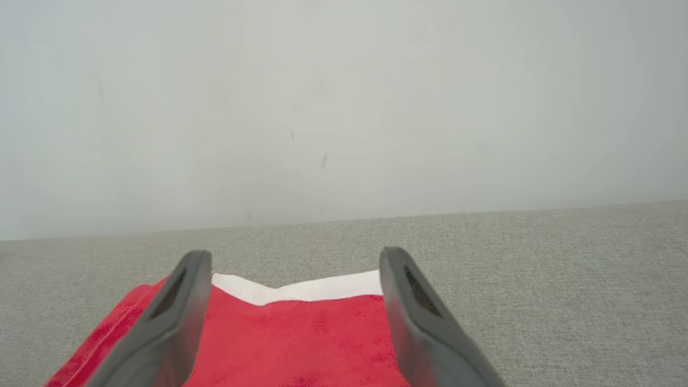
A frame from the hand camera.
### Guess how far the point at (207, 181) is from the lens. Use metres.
0.547

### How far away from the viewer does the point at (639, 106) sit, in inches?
17.0

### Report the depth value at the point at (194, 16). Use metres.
0.466

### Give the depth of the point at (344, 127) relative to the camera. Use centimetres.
48.8

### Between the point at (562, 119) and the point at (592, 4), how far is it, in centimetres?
10.2

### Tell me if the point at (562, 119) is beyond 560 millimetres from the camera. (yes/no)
No.

